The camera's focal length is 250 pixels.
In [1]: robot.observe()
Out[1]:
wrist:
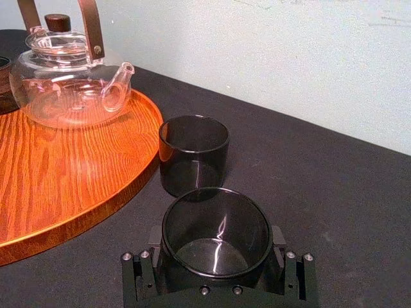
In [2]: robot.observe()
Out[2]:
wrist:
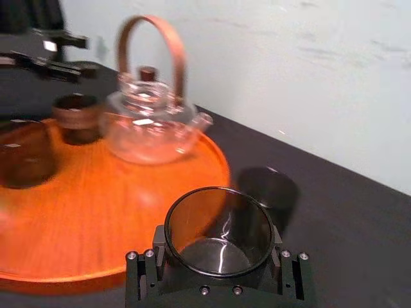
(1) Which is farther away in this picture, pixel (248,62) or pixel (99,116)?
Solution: Pixel (248,62)
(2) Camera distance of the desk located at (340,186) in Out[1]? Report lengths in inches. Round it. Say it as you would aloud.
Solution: Eleven inches
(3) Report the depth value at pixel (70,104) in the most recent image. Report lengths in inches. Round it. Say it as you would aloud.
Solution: Sixteen inches
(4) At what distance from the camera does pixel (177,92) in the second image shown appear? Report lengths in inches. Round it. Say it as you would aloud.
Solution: Thirteen inches
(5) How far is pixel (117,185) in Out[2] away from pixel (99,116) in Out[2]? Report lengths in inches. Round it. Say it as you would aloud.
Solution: Five inches
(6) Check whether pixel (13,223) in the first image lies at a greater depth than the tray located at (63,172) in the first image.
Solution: No
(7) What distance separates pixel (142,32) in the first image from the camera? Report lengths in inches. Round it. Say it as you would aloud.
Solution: Twenty inches
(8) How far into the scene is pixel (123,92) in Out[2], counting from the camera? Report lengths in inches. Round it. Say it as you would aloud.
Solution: Fourteen inches
